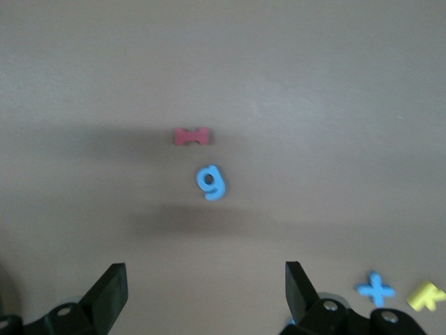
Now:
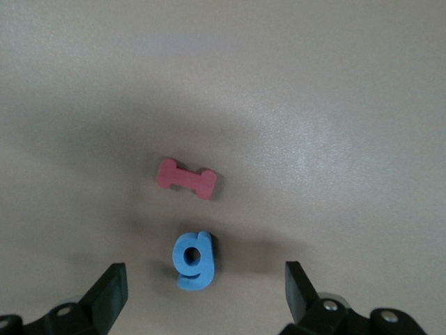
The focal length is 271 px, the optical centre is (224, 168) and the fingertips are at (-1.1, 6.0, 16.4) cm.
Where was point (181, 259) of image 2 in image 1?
[203, 183]
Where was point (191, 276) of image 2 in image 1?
[211, 191]
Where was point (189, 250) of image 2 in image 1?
[207, 177]
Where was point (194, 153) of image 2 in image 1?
[191, 120]
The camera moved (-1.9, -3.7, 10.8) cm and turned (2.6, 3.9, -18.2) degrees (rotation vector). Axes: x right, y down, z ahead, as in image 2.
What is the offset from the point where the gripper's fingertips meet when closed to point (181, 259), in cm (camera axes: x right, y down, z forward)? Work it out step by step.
In image 1: (203, 183)
Lens distortion: small
With the camera's turn undone = (203, 183) rotated by (-2.6, -3.9, 18.2) degrees = (179, 185)
Shift in y = 185 - 259 = -74 px
Pixels from centre = 185 - 168 = 17 px
Depth = (focal length * move down - pixels from centre * move ahead) / shift = (271 * (-3.7) - 17 * 10.8) / (-74) = (-1002.7 - 183.6) / (-74) = -1186.3 / (-74) = 16.0 cm
Right of the camera = (x - centre x) * depth / focal length = (181 - 224) * 16.0 / 271 = -2.5 cm
Down from the camera = (y - centre y) * depth / focal length = (259 - 168) * 16.0 / 271 = 5.4 cm
Offset = (right, down, depth) - fingertips = (-2.5, 5.4, 16.0) - (-1.1, 6.0, 16.4) = (-1.4, -0.6, -0.4) cm
If I closed now, would that point be between the fingertips? yes
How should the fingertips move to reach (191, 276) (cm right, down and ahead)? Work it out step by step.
In image 1: (211, 191)
Lens distortion: small
With the camera's turn undone = (211, 191) rotated by (-2.6, -3.9, 18.2) degrees = (184, 195)
Shift in y = 195 - 276 = -81 px
Pixels from centre = 195 - 168 = 27 px
Depth = (focal length * move down - pixels from centre * move ahead) / shift = (271 * (-3.7) - 27 * 10.8) / (-81) = (-1002.7 - 291.6) / (-81) = -1294.3 / (-81) = 16.0 cm
Right of the camera = (x - centre x) * depth / focal length = (191 - 224) * 16.0 / 271 = -1.9 cm
Down from the camera = (y - centre y) * depth / focal length = (276 - 168) * 16.0 / 271 = 6.4 cm
Offset = (right, down, depth) - fingertips = (-1.9, 6.4, 16.0) - (-1.1, 6.0, 16.4) = (-0.8, 0.4, -0.4) cm
If I closed now, would that point be between the fingertips? yes
